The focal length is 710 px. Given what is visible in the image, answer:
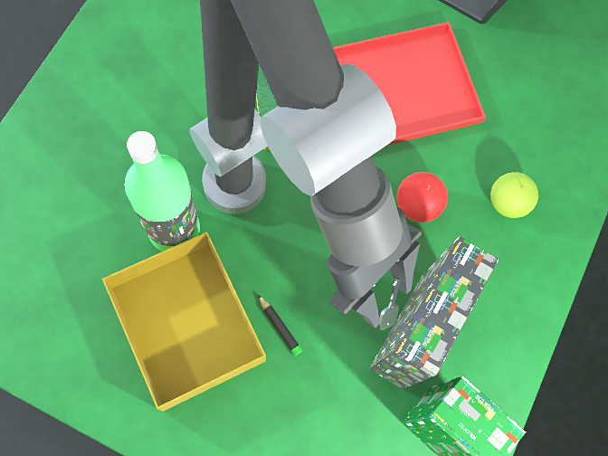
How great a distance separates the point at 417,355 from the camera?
0.801 m

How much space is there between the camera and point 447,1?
45.96 inches

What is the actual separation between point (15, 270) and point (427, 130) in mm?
638

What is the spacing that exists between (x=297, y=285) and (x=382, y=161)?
0.766 ft

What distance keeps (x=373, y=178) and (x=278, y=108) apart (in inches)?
3.88

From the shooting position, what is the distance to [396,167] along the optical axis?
3.562 feet

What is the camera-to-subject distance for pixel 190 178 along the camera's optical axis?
3.480ft

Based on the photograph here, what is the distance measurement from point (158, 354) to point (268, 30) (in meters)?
0.605

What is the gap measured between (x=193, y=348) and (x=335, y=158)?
1.794ft

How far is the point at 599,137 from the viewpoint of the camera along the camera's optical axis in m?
1.121

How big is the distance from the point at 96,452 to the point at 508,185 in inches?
40.96

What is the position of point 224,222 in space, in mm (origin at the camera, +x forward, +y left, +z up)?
(1044, 116, 9)

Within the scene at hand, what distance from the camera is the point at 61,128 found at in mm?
1072

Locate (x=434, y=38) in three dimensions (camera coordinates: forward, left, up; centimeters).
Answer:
(115.4, -21.1, 30.6)

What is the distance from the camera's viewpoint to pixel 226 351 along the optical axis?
38.79 inches

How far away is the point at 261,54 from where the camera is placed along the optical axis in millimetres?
505

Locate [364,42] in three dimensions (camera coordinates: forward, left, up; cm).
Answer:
(112.9, -9.5, 29.4)

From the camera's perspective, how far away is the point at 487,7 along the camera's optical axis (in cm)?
116.6
